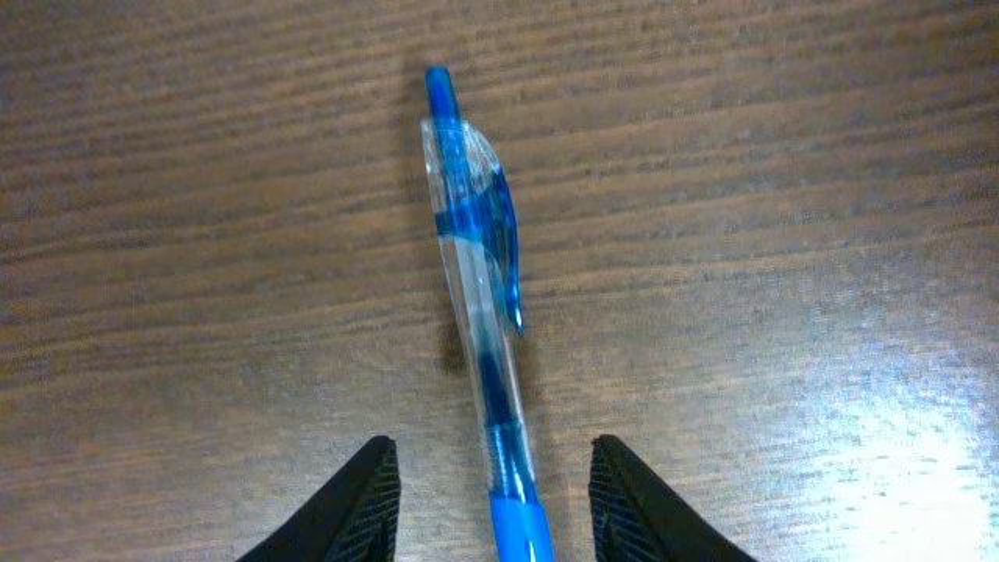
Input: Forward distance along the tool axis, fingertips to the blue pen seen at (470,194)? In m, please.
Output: 0.029 meters
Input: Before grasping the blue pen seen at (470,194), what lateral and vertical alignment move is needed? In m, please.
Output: Left by 0.005 meters / up by 0.043 meters
